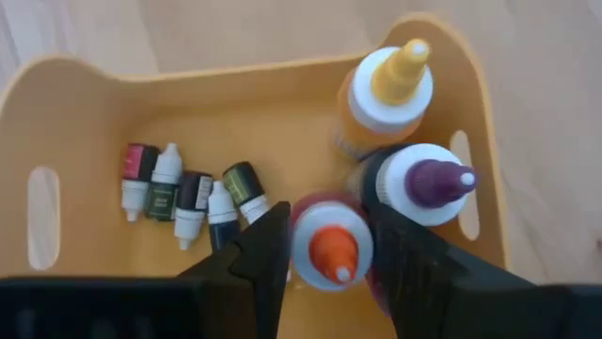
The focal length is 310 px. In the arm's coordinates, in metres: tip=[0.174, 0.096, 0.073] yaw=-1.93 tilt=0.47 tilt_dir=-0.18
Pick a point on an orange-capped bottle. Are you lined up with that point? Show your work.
Orange-capped bottle: pixel (327, 247)
Spot straight below the gripper: (330, 221)
Gap right in the picture ≈ -0.001 m
Gap up in the picture ≈ -0.006 m
Picture right, in the arm's axes = (cos(yaw), sin(yaw)) = (cos(-1.93), sin(-1.93)) = (-0.352, -0.936)
Picture up, in the arm's axes = (-sin(yaw), cos(yaw)) = (0.936, -0.352)
Move = gap right × picture right + gap up × picture up = -0.001 × (-0.352, -0.936) + (-0.006) × (0.936, -0.352) = (-0.005, 0.003) m
Target = tip + move = (0.174, 0.096) + (-0.005, 0.003) = (0.169, 0.099) m
Distance to move = √((-0.005)² + 0.003²) = 0.006 m
Lined up (within 0.02 m)? 0.006 < 0.02, so yes
